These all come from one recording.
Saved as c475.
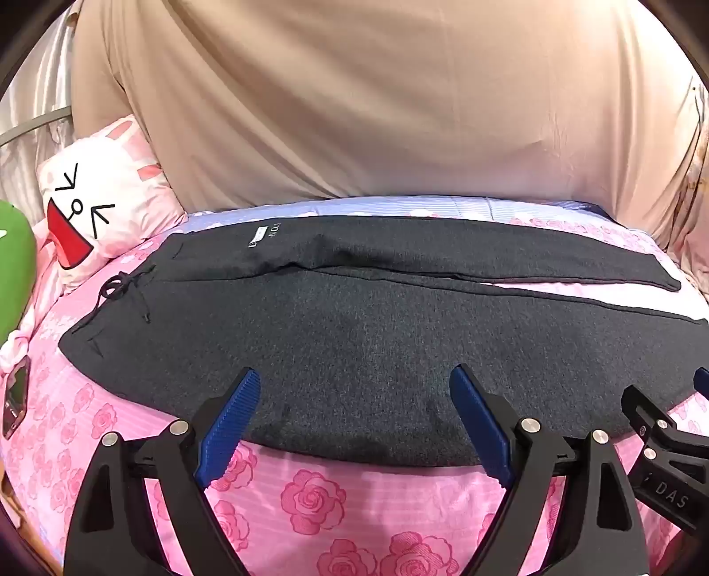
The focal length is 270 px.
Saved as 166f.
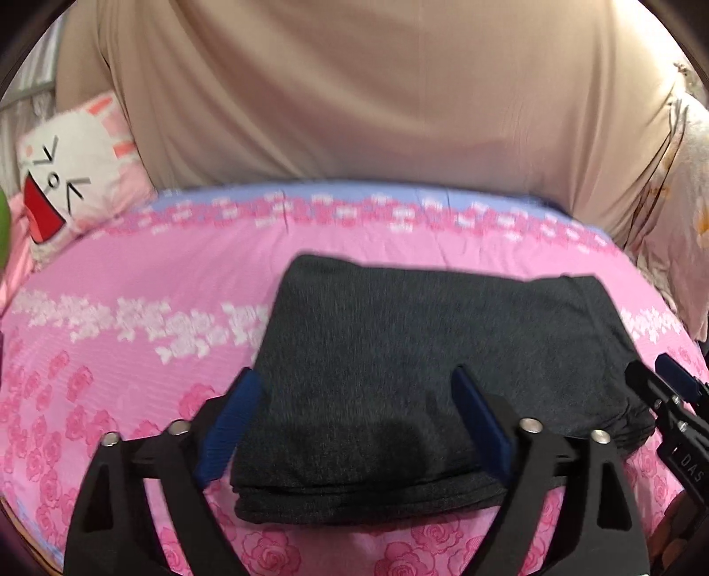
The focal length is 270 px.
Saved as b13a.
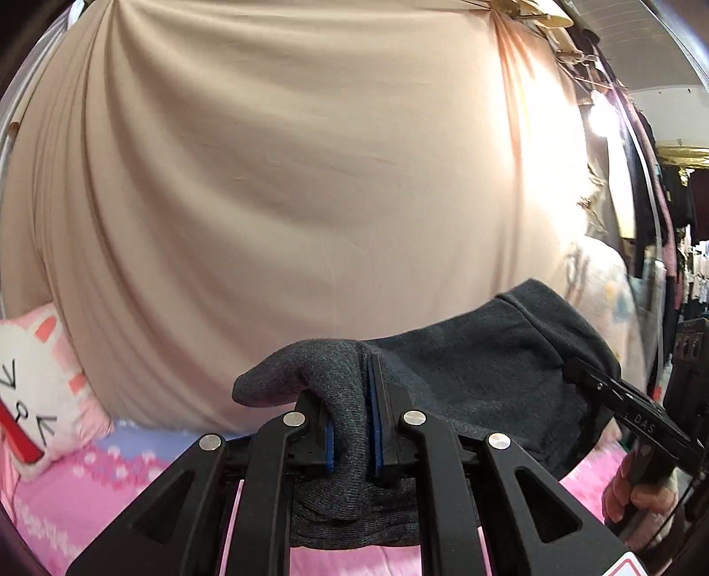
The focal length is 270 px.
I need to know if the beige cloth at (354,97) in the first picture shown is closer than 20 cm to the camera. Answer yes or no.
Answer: no
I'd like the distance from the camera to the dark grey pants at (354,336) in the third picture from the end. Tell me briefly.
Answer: About 20 cm.
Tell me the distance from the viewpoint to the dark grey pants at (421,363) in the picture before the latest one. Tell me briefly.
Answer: Estimated at 16 cm.
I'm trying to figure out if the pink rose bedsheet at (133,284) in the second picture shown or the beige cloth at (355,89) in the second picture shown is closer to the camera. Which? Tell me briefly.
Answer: The pink rose bedsheet is closer to the camera.
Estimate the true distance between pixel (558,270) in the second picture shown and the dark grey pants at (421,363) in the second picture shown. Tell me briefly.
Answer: I'd say 31 cm.
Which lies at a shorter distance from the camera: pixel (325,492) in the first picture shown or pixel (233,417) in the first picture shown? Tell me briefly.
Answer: Pixel (233,417) in the first picture shown is nearer.
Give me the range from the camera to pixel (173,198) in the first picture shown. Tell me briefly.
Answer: It's about 53 cm away.
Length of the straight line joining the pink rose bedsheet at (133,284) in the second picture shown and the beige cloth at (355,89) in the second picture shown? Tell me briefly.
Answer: My estimate is 43 cm.
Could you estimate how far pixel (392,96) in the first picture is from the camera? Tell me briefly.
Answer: Somewhere near 32 cm.
